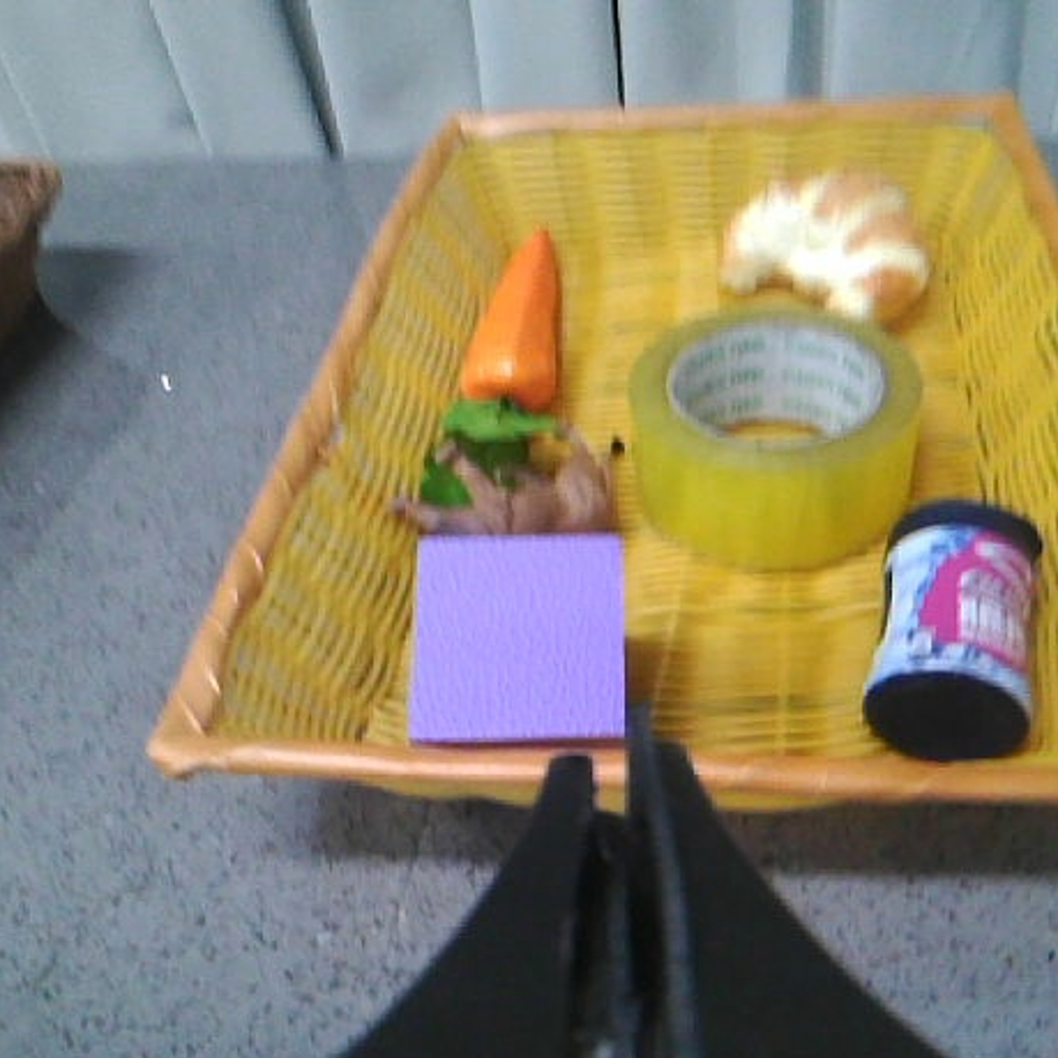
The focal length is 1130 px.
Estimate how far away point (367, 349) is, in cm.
46.9
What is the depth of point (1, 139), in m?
0.776
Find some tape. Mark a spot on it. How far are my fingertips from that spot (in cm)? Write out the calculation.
Where the fingertips would meet: pixel (628, 838), depth: about 11.7 cm
Tape: pixel (803, 501), depth: about 39.7 cm
Forward = object depth - fingertip depth = 39.7 - 11.7 = 28.0 cm
Right of the fingertips: about 6.9 cm
Down from the fingertips: about -4.1 cm
Total distance = sqrt(forward^2 + right^2 + down^2) = sqrt(28.0^2 + 6.9^2 + (-4.1)^2) = 29.1 cm
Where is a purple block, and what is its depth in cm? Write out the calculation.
Position in the image: (522, 616)
Edges: (416, 639), (623, 639)
Size in pixels = 623 - 416 = 207 px
Real size: about 5.8 cm
Depth = focal length * real size / size in pixels = 1130 * 5.8 / 207 = 31.7 cm
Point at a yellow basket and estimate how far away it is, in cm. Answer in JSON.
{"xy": [747, 662], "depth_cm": 39.1}
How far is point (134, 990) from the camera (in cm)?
33.0
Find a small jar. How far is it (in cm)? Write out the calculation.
Position in the image: (946, 697)
Edges: (887, 626), (1030, 634)
Size in pixels = sqrt((1030 - 887)^2 + (634 - 626)^2) = 143 px
Real size: about 4.2 cm
Depth = focal length * real size / size in pixels = 1130 * 4.2 / 143 = 33.2 cm
